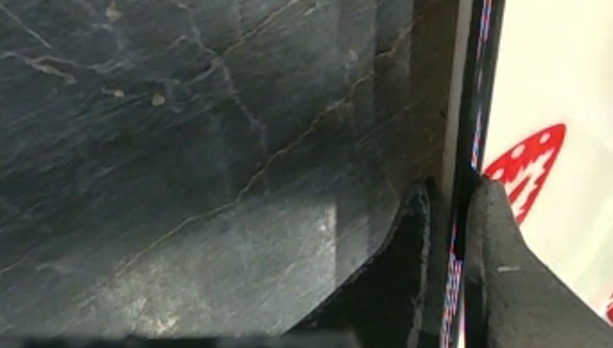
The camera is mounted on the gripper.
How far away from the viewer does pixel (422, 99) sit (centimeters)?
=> The camera is 14.3 cm from pixel (422, 99).
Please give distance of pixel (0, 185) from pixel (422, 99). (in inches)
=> ~2.8 in
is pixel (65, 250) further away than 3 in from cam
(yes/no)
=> yes
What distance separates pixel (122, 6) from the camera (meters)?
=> About 0.099 m.
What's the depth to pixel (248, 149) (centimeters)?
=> Maybe 12.4 cm.
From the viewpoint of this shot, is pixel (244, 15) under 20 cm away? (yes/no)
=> yes
